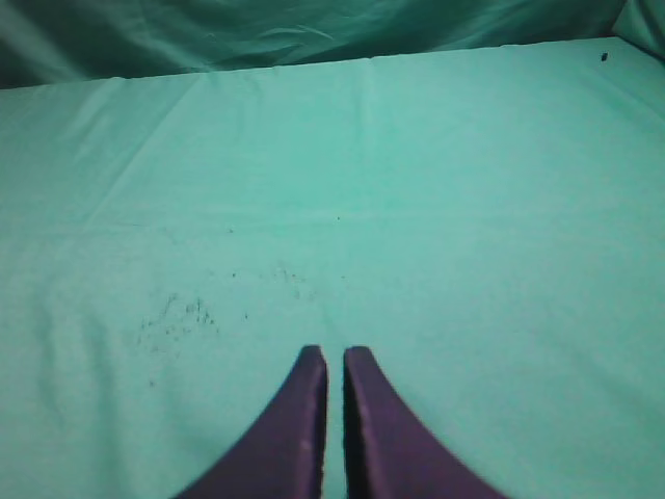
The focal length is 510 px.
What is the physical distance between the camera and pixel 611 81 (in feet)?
1.629

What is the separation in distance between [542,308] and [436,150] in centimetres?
19.4

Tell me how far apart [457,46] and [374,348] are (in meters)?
0.470

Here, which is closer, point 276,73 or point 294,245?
point 294,245

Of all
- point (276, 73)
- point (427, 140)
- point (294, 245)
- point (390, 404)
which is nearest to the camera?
point (390, 404)

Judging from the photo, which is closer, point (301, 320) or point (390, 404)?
point (390, 404)

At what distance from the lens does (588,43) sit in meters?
0.579

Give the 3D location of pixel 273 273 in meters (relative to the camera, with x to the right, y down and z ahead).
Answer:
(-0.042, 0.030, 0.349)

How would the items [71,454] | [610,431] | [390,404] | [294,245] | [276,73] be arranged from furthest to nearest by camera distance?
1. [276,73]
2. [294,245]
3. [71,454]
4. [610,431]
5. [390,404]

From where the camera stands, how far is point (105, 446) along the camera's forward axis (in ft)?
0.862

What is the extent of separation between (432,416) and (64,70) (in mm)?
728

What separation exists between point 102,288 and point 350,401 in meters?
0.316

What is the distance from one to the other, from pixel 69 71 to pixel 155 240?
18.86 inches

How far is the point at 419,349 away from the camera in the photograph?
282mm

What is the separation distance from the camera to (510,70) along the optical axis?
0.552 m

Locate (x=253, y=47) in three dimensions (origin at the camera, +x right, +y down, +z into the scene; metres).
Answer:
(-0.109, -0.244, 0.680)

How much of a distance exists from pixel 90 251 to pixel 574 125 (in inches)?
16.30

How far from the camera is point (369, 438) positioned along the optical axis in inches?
3.06

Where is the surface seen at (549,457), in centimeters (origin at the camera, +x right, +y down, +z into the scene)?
(9.4, 10.0, 22.7)

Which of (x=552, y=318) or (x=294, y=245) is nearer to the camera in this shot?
(x=552, y=318)

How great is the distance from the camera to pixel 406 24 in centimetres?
62.6

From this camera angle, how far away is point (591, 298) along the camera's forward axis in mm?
294

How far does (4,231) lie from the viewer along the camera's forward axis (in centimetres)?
44.2
